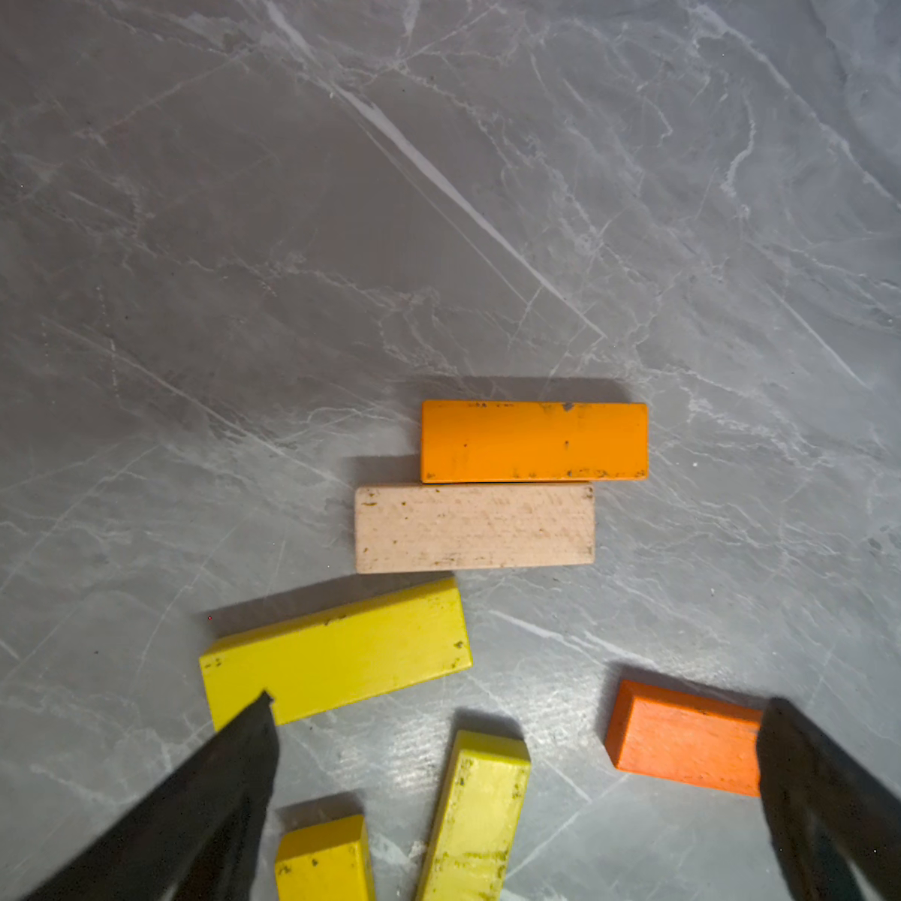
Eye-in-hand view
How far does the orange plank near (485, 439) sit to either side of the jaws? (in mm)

left: 13 mm

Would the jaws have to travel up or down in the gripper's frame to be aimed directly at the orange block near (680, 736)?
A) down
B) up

A

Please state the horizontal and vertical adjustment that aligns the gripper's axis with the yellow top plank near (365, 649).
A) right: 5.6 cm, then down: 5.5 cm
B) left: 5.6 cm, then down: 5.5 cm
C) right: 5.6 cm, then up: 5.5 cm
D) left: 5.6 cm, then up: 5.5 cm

B

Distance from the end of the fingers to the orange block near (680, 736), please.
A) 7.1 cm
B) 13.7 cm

B

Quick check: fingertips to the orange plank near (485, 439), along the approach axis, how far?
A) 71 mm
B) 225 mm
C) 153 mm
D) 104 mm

D

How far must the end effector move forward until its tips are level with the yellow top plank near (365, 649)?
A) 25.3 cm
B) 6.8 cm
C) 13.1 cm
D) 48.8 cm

B

